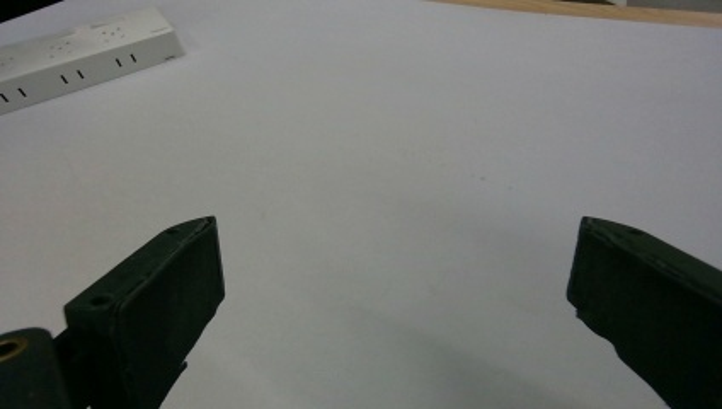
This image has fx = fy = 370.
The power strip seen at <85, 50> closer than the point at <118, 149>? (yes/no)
No
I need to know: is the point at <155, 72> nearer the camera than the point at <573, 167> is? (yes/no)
No
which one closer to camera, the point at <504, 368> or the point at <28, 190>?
The point at <504, 368>
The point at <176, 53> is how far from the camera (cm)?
About 33.9 centimetres
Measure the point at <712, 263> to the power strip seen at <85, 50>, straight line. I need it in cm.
About 44.2 centimetres
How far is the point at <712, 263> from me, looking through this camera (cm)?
About 15.0 centimetres
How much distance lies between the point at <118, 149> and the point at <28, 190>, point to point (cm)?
About 5.5 centimetres
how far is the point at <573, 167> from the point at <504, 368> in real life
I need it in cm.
About 11.9 centimetres
